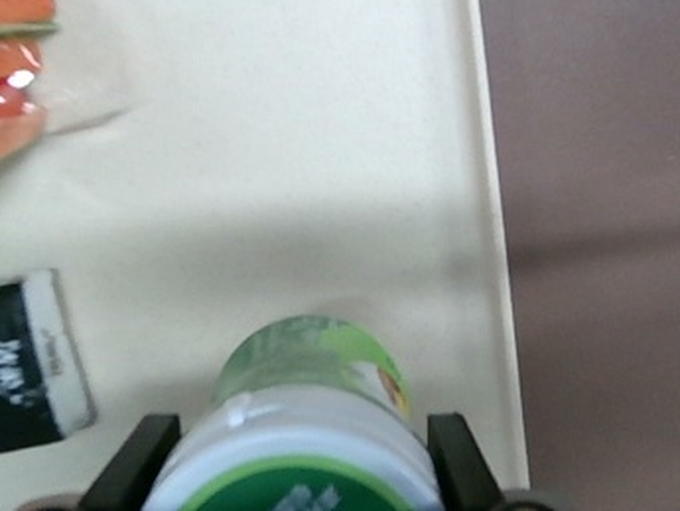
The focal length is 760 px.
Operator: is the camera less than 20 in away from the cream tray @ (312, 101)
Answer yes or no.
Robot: Yes
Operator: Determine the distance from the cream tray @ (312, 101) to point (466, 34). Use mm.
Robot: 55 mm
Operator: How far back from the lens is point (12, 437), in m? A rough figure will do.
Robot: 0.25 m
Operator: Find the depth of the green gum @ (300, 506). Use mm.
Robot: 122 mm
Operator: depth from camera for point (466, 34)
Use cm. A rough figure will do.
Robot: 24 cm
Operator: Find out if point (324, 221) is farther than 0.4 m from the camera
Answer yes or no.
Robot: No
